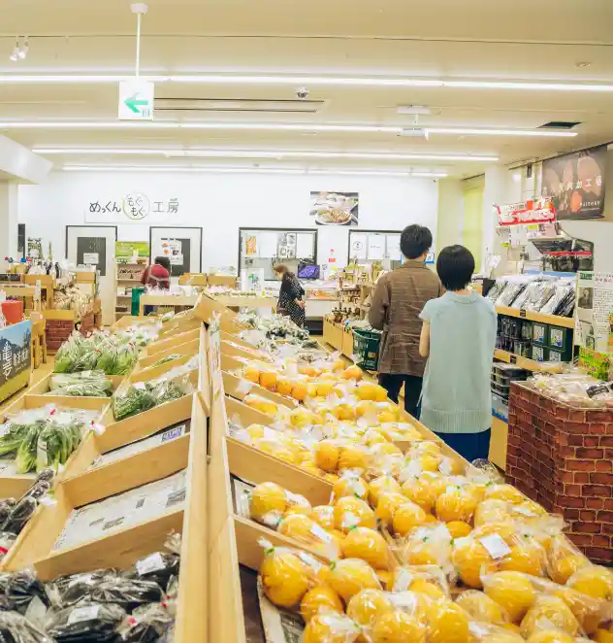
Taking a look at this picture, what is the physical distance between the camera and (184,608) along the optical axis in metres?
1.07

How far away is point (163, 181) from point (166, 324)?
11.2m

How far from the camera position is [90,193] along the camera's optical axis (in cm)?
1631

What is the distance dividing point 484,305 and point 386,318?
1186 mm

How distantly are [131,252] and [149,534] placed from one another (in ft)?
49.3

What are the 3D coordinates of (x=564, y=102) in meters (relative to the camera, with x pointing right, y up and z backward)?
(3.16, 2.68, -8.08)

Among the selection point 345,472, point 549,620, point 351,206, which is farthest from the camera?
point 351,206

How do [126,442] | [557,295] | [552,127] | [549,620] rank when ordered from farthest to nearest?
[552,127], [557,295], [126,442], [549,620]

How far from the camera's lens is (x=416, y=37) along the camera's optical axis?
6.21m

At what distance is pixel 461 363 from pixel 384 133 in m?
7.73

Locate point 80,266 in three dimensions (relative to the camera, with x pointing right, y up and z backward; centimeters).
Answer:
(-489, 119, -1429)

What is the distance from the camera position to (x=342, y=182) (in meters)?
16.2

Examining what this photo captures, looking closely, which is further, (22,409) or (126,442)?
(22,409)

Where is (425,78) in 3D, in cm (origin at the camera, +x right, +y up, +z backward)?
(131, 268, -728)

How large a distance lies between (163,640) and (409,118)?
915cm

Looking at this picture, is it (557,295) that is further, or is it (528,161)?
(528,161)

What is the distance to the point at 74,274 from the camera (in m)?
12.5

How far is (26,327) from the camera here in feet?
26.3

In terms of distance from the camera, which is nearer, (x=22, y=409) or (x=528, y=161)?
(x=22, y=409)

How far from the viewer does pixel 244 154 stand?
12.8m

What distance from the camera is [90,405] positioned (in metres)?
3.49

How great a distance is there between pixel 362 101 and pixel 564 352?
186 inches

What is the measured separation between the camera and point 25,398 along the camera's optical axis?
3494 millimetres
